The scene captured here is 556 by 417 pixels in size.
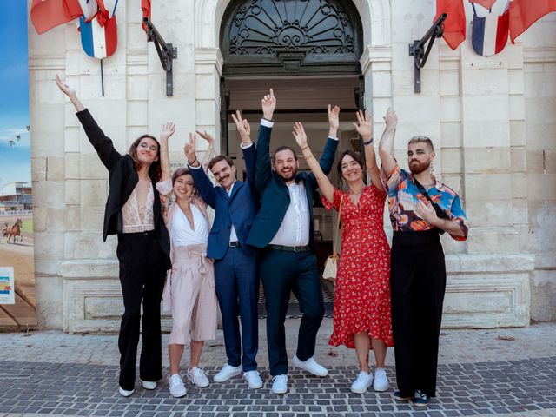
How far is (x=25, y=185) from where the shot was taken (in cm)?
575

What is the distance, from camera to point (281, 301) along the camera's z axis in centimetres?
386

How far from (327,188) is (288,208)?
35 cm

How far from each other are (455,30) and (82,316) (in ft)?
17.8

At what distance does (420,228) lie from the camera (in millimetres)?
3383

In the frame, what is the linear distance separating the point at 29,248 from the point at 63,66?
225cm

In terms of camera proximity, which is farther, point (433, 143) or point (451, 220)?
point (433, 143)

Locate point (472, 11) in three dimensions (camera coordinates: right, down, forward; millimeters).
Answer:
(2303, -2334, 5637)

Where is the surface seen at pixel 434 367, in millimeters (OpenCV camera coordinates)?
(1136, 1155, 3443)

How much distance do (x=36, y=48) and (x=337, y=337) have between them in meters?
5.01

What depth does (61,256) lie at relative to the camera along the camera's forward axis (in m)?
5.83

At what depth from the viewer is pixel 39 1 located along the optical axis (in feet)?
17.4

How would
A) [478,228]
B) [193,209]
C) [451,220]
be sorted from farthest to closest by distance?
[478,228]
[193,209]
[451,220]

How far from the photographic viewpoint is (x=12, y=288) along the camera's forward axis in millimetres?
5648

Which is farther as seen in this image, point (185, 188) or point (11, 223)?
point (11, 223)

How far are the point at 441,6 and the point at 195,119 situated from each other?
10.0 ft

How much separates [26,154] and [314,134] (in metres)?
7.31

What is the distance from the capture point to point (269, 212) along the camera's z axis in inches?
150

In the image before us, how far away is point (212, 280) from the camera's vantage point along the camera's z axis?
13.0 feet

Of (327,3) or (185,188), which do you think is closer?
(185,188)

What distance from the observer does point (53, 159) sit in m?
5.88

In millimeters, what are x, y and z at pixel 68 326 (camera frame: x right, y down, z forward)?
(-2505, 1406, 5676)

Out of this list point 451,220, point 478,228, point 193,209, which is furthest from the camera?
point 478,228
